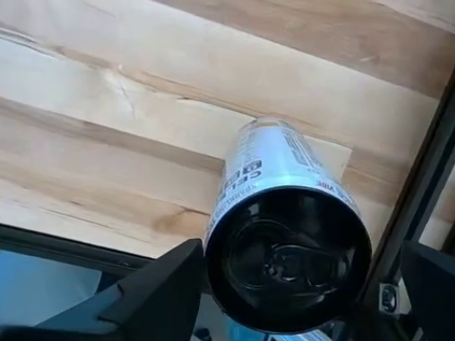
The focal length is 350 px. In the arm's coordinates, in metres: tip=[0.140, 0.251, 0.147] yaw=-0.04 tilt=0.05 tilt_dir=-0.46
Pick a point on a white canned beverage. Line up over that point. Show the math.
White canned beverage: at (283, 183)
Where the gripper would land: (311, 244)
Error right in the picture ≈ -0.009 m
Error up in the picture ≈ 0.021 m
Picture right, in the arm's axes = (cos(yaw), sin(yaw)) = (cos(-0.04), sin(-0.04)) = (0.999, -0.040)
Picture up, in the arm's axes = (-sin(yaw), cos(yaw)) = (0.040, 0.999)
Move = error right * picture right + error up * picture up = -0.009 * (0.999, -0.040) + 0.021 * (0.040, 0.999) = (-0.008, 0.021) m
Goal = tip + move = (0.140, 0.251) + (-0.008, 0.021) = (0.132, 0.272) m
Length of the move = sqrt((-0.008)^2 + 0.021^2) = 0.022 m
Lined up before the move (within 0.02 m)? 0.022 >= 0.02, so no
